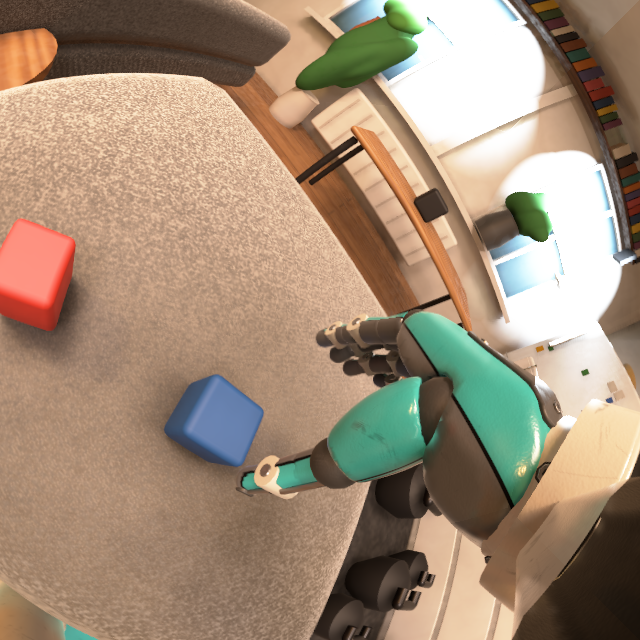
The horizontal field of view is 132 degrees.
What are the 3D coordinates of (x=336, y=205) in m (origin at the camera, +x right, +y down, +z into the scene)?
(0.127, -0.881, 2.011)

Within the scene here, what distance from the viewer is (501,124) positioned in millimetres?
1498

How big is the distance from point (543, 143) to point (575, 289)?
58.00 inches

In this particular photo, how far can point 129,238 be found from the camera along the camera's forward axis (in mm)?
194

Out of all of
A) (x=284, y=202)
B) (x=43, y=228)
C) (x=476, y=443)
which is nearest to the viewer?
(x=476, y=443)

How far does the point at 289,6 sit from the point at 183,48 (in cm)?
202.6

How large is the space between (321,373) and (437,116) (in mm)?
2433

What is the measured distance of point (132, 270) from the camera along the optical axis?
0.190 metres

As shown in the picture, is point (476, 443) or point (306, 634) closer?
point (476, 443)

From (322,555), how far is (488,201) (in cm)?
261.6

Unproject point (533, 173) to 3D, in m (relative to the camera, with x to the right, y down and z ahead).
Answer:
(1.824, -1.252, 1.641)

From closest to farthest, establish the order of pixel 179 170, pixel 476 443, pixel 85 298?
pixel 476 443, pixel 85 298, pixel 179 170

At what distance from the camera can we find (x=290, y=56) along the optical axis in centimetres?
174.0

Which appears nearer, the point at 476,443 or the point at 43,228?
the point at 476,443

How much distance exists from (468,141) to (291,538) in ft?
8.570

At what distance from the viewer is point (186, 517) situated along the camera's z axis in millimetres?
155

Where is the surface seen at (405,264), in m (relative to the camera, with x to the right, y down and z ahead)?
(0.843, -0.547, 2.613)

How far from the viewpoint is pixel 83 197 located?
0.531 ft

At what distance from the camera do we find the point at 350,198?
90.99 inches

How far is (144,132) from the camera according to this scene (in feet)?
0.738

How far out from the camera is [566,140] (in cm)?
132.1

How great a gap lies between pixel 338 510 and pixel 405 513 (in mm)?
1093

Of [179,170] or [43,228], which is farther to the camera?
[179,170]
